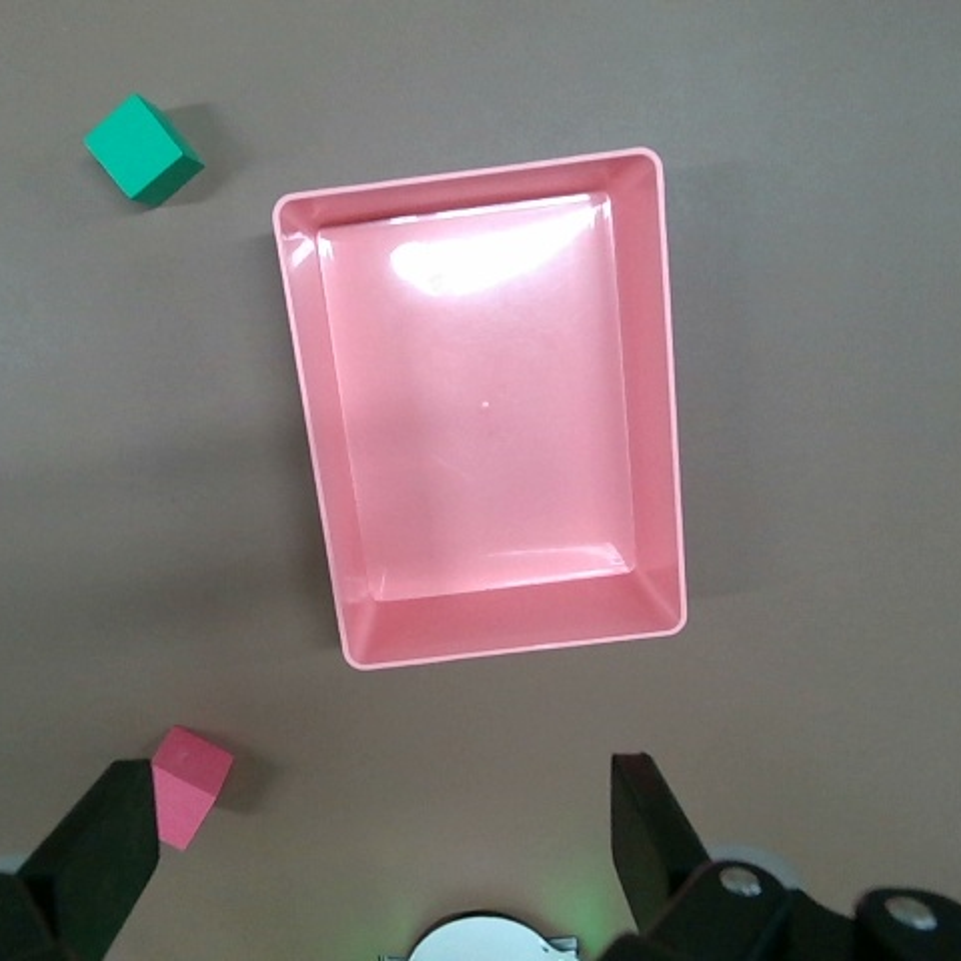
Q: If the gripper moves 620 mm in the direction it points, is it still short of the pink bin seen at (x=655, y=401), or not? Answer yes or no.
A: no
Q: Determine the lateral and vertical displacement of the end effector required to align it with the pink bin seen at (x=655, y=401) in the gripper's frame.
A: right by 166 mm; up by 73 mm
